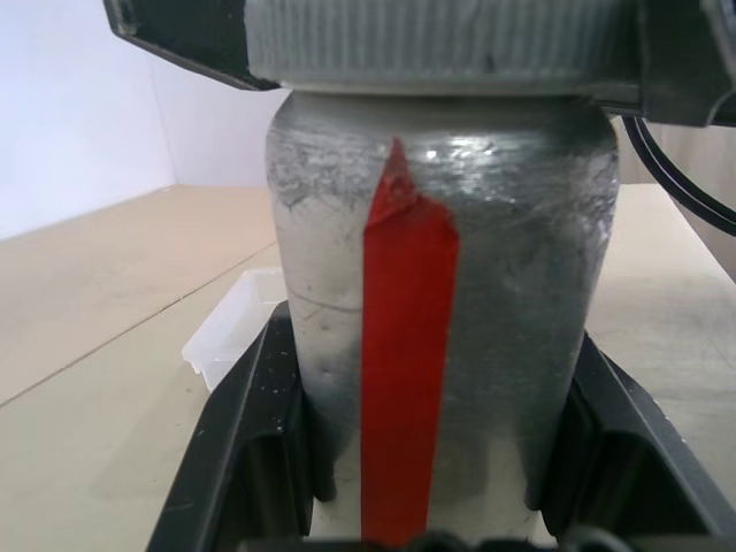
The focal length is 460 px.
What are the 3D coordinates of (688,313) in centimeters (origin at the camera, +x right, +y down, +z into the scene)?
(19.7, 2.2, 27.5)

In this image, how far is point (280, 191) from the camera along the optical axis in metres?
0.060

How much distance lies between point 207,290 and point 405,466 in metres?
0.346

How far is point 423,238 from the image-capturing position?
0.058 metres

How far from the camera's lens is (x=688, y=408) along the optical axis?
200 millimetres

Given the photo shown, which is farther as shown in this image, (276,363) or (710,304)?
(710,304)

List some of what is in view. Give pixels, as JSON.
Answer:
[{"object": "box", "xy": [236, 327]}, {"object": "jar", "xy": [438, 335]}]

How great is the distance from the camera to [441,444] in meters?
0.060

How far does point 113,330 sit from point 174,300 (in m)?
0.052

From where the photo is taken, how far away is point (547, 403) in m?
0.061

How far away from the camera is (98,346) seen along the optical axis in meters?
0.302

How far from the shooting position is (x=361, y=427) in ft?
0.199

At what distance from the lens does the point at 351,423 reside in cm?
6.1

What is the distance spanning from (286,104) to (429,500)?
0.059 metres

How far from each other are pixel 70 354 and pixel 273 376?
0.971ft

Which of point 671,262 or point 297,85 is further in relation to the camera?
point 671,262

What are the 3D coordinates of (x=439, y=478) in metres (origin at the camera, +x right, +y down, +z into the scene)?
(0.010, 0.028, 0.063)
